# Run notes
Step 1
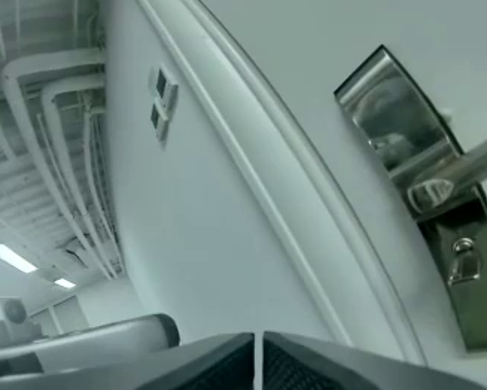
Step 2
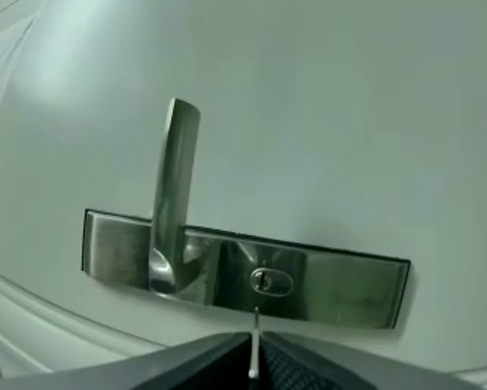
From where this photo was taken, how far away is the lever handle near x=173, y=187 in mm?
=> Depth: 142 mm.
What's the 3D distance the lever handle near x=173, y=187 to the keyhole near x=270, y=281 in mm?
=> Approximately 111 mm.
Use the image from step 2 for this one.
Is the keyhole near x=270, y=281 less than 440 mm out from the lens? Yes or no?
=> yes
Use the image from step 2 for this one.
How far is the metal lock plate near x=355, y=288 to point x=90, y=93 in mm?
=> I'd say 353 mm.
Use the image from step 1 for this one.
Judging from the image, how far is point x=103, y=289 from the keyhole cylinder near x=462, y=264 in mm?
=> Roughly 5524 mm in a straight line.
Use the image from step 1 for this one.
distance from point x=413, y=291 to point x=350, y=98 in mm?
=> About 220 mm.
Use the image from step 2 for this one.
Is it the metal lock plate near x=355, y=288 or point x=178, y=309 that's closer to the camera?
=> The metal lock plate near x=355, y=288, by the look of it.
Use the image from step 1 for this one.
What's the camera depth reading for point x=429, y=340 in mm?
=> Approximately 187 mm.
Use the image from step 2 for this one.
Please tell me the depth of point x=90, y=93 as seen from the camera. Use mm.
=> Point x=90, y=93 sits about 234 mm away.
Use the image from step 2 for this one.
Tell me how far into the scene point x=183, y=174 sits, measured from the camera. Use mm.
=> 148 mm, roughly.
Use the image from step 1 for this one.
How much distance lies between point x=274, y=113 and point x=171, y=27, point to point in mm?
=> Around 313 mm, point to point.
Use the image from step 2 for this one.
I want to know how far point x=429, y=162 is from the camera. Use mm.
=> I'd estimate 180 mm.
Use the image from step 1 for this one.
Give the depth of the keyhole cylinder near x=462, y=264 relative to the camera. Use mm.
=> Its depth is about 148 mm.
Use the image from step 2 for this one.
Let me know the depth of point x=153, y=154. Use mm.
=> That's 214 mm.
